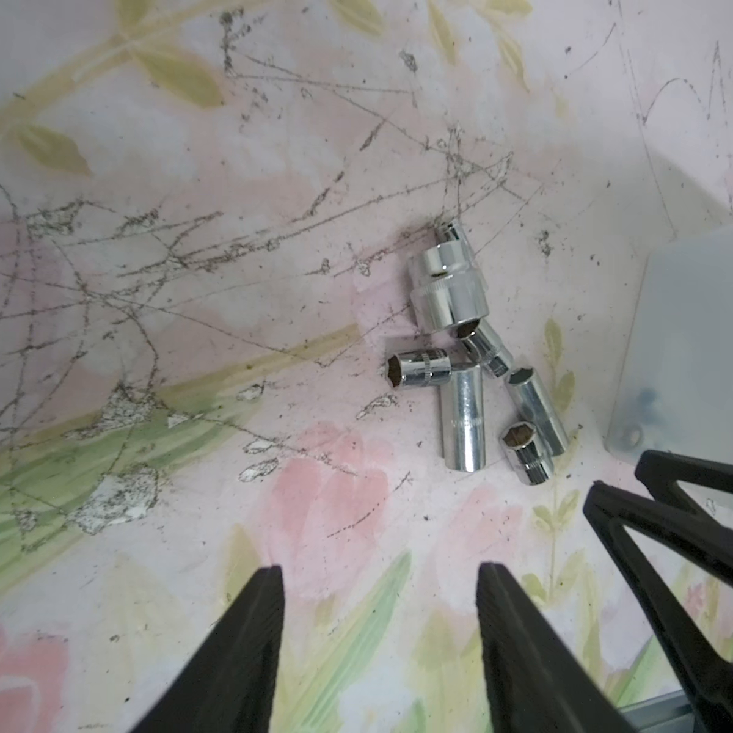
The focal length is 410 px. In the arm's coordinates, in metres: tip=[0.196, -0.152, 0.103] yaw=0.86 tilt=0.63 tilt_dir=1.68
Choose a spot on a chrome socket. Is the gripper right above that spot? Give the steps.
Chrome socket: at (528, 454)
Spot straight below the gripper: (288, 480)
Error right in the image ~ 0.119 m
Error up in the image ~ 0.002 m
Image right, in the arm's axes = (cos(yaw), sin(yaw)) = (cos(0.86), sin(0.86)) = (0.652, 0.758)
Image up, in the arm's axes = (-sin(yaw), cos(yaw)) = (-0.758, 0.652)
Move = error right * image right + error up * image up = 0.119 * (0.652, 0.758) + 0.002 * (-0.758, 0.652) = (0.076, 0.092) m
New position = tip + move = (0.196, -0.152) + (0.076, 0.092) = (0.272, -0.060) m
Length of the move = sqrt(0.076**2 + 0.092**2) = 0.119 m
Lined up (within 0.02 m)? 0.119 >= 0.02, so no
